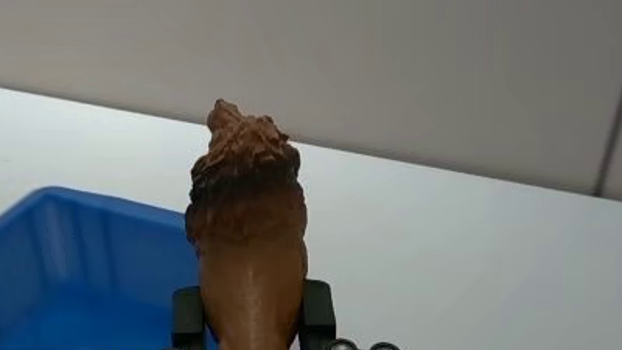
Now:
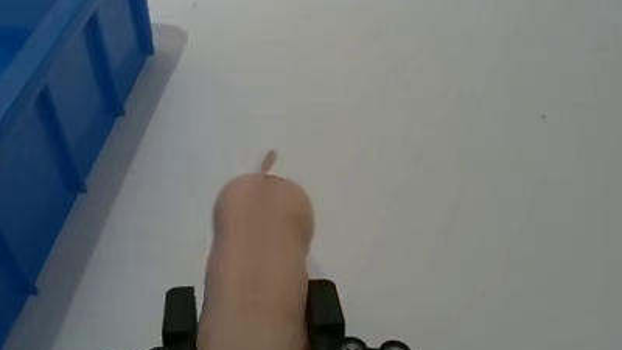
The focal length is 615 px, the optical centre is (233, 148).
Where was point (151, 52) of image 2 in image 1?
out of view
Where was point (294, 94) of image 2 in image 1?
out of view
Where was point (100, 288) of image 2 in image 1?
out of view
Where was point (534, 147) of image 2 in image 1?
out of view
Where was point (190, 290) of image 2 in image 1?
on the gripper
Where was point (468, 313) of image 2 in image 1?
out of view
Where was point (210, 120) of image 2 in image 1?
out of view
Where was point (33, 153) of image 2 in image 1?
out of view
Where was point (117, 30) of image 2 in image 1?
out of view
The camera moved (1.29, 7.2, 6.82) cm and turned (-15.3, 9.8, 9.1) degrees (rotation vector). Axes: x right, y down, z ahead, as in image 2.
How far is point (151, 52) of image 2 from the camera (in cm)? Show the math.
In image 1: out of view, so can't triangulate
Depth ≈ 30.9 cm
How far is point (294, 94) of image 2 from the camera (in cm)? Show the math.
In image 1: out of view, so can't triangulate
Depth ≈ 28.6 cm
